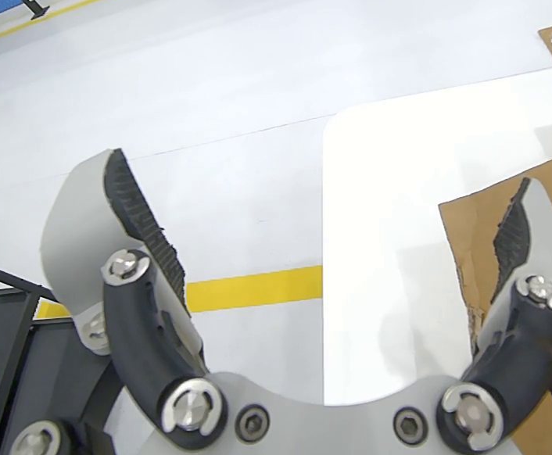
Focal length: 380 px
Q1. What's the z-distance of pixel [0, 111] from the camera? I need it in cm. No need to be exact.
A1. Its depth is about 234 cm.

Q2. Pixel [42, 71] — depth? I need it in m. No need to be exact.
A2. Close to 2.41 m.

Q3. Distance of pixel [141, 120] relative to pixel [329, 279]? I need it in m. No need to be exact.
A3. Roughly 1.67 m in a straight line.

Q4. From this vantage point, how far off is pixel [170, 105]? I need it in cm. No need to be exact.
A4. It's about 178 cm away.

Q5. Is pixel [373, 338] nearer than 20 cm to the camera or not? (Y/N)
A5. N

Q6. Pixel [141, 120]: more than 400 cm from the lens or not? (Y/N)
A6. N

